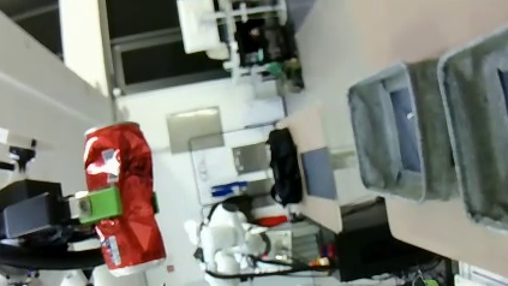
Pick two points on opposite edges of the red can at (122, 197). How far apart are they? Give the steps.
Physical span ≈ 12.4 cm
Edge pixels: (112, 126), (134, 272)
Span in the image = √((134 − 112)² + (272 − 126)²) = 148 px
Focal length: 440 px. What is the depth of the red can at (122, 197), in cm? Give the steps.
Depth = focal length × physical span ÷ span in the image = 440 × 12.4 ÷ 148 = 36.9 cm
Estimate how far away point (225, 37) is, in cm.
495.6
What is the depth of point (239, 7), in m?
4.822
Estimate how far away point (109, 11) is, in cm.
561.3
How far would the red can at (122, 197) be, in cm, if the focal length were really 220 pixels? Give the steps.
Depth = focal length × physical span ÷ span in the image = 220 × 12.4 ÷ 148 = 18.4 cm
